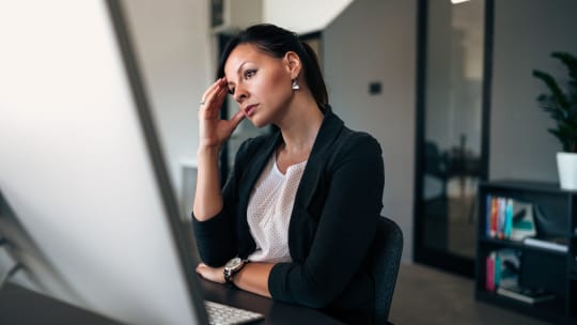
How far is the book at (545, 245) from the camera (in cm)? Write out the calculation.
Endpoints: (523, 240), (568, 250)
Actual size ≈ 26.3 cm
Apparent size = √((568 − 523)² + (250 − 240)²) = 46 px
Focal length ≈ 480 px
Depth = focal length × actual size / apparent size = 480 × 26.3 / 46 = 274.4 cm
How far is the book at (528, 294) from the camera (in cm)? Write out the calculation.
Endpoints: (498, 286), (549, 300)
Actual size ≈ 30.9 cm
Apparent size = √((549 − 498)² + (300 − 286)²) = 53 px
Depth = focal length × actual size / apparent size = 480 × 30.9 / 53 = 279.8 cm
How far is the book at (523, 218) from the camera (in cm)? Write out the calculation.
Endpoints: (523, 202), (519, 240)
Actual size ≈ 23.5 cm
Apparent size = √((523 − 519)² + (240 − 202)²) = 38 px
Depth = focal length × actual size / apparent size = 480 × 23.5 / 38 = 296.8 cm
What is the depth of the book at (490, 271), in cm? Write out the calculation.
Endpoints: (490, 252), (490, 291)
Actual size ≈ 24.1 cm
Apparent size = 291 − 252 = 39 px
Depth = focal length × actual size / apparent size = 480 × 24.1 / 39 = 296.6 cm
